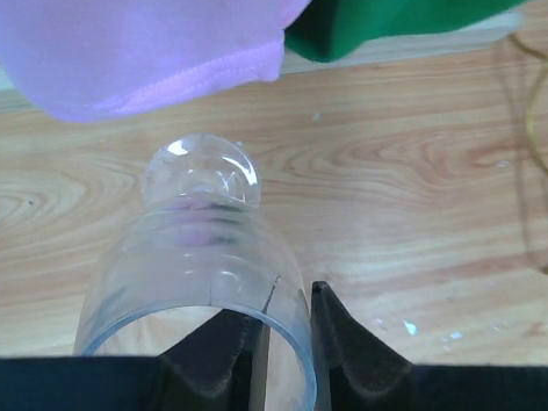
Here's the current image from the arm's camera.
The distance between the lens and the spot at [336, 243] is 36.6 cm.
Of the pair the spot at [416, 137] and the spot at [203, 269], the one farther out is the spot at [416, 137].
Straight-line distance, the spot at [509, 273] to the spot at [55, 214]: 37.4 cm.
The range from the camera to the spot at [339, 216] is 36.6 cm.
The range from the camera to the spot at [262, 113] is 35.9 cm.
